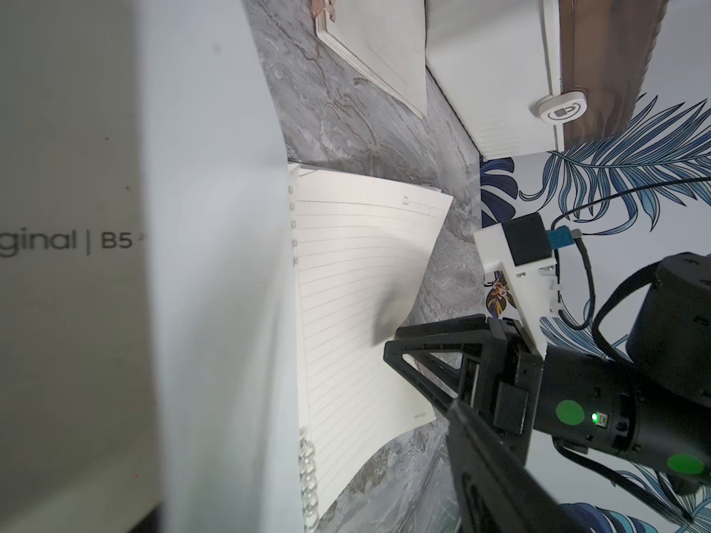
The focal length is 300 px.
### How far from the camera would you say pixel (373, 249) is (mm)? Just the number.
248

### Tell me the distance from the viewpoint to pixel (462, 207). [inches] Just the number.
18.6

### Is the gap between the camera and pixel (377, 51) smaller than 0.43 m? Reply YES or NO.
YES

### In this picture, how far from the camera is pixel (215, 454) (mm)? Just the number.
141

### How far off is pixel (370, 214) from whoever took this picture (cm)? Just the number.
24.6

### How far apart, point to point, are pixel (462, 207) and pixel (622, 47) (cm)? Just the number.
24.1

